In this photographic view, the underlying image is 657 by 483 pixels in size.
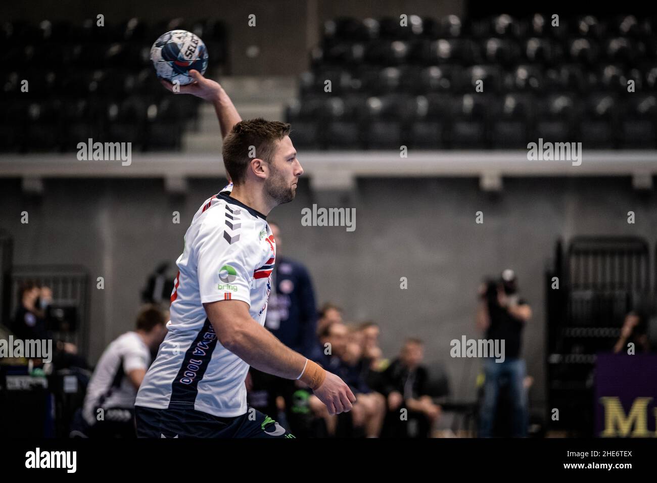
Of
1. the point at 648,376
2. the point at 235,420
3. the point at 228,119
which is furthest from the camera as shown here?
the point at 648,376

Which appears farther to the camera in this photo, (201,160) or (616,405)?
(201,160)

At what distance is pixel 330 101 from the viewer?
36.4 ft

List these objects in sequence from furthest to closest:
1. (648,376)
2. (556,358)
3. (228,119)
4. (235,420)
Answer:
(556,358), (648,376), (228,119), (235,420)

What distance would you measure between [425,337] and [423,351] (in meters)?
0.20

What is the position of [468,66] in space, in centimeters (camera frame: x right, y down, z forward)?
(203, -253, 1173)

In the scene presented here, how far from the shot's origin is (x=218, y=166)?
10.5 m

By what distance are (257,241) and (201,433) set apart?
699mm

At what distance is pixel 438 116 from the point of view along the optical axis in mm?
10812

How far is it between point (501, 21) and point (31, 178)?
7.30 metres

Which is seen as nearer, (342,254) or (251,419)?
(251,419)

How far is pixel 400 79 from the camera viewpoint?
454 inches

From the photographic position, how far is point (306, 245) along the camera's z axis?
36.4 ft

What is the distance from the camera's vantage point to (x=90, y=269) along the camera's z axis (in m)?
11.0

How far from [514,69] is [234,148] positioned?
9.31m

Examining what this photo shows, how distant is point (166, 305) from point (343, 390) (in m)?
5.82

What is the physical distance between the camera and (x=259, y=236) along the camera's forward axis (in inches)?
114

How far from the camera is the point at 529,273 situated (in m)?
10.8

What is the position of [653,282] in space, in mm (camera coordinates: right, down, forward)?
(4157, 521, 10359)

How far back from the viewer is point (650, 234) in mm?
10508

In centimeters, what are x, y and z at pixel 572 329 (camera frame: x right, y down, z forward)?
(289, 104, 958)

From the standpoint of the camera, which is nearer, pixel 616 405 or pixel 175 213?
pixel 616 405

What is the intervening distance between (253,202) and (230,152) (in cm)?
21
